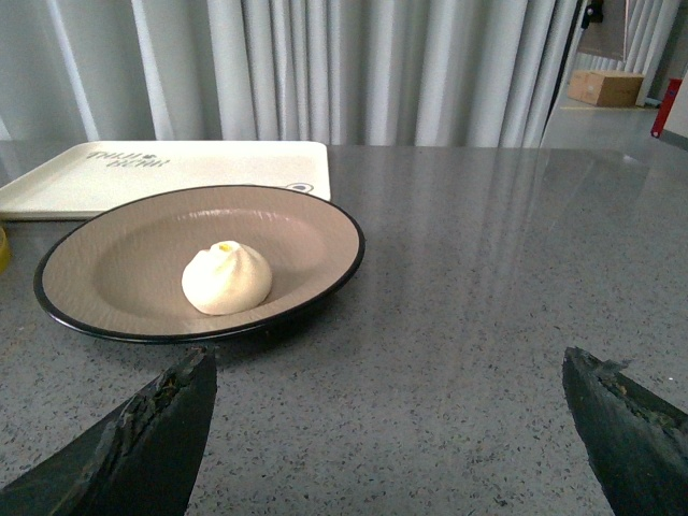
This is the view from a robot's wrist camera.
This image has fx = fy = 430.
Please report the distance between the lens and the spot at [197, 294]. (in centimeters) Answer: 26.5 cm
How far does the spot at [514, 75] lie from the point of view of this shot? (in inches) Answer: 26.6 in
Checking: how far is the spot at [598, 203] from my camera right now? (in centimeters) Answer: 51.7 cm
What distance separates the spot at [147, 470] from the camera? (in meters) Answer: 0.072 m
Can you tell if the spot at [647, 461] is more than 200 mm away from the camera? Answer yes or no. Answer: no
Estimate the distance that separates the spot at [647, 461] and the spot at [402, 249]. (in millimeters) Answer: 334 mm
